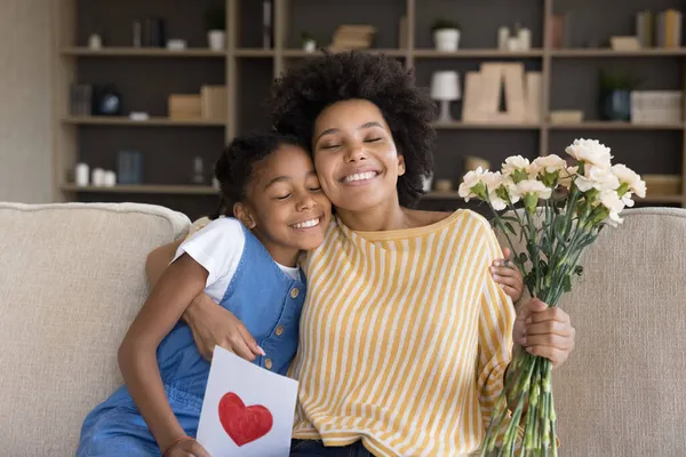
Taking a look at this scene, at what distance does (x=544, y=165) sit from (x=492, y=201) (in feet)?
0.32

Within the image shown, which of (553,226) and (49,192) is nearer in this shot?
(553,226)

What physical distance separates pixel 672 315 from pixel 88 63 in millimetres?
4756

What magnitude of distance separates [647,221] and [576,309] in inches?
8.9

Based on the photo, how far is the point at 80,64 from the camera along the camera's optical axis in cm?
550

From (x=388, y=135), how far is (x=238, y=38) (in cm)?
380

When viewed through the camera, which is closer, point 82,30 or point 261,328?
point 261,328

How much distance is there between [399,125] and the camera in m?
1.72

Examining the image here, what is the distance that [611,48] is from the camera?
4.97 m

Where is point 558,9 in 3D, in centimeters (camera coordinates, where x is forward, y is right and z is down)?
(517, 136, -138)

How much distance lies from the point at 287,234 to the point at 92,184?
13.1 ft

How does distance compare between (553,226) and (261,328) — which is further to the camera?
(261,328)

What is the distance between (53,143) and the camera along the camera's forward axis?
5.24 metres

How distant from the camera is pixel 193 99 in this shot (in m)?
5.18

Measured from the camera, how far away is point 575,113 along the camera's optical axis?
4.88m

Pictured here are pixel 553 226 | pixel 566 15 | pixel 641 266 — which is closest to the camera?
pixel 553 226

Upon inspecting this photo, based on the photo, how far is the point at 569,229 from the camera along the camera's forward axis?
1.24m

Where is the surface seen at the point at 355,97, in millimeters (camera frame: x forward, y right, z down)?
(1673, 24, -267)

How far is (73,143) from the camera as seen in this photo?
17.9ft

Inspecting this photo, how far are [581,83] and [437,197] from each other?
1176 mm

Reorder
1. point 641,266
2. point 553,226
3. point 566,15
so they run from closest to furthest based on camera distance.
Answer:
point 553,226
point 641,266
point 566,15

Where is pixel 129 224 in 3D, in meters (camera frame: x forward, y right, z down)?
(1.83, -0.47, -0.01)

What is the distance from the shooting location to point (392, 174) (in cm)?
163
